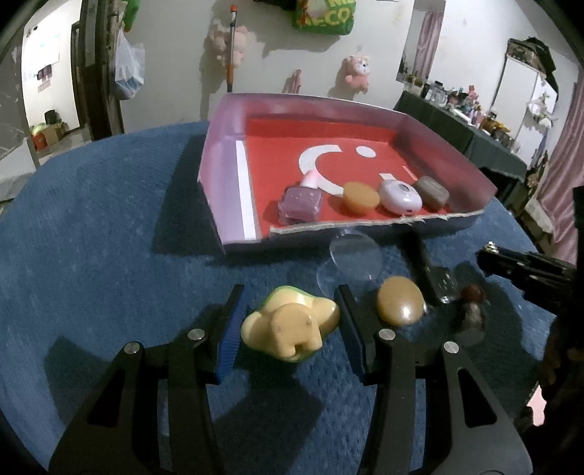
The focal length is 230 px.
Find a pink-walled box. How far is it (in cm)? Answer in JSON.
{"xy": [226, 183], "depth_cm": 22.3}
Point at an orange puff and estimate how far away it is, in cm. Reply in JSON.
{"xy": [360, 197], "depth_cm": 20.3}
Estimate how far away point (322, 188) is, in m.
0.237
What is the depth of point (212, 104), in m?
1.103
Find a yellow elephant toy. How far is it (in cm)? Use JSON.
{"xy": [288, 327], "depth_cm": 9.1}
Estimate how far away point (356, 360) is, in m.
0.073
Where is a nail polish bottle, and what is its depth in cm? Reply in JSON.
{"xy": [301, 205], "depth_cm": 17.9}
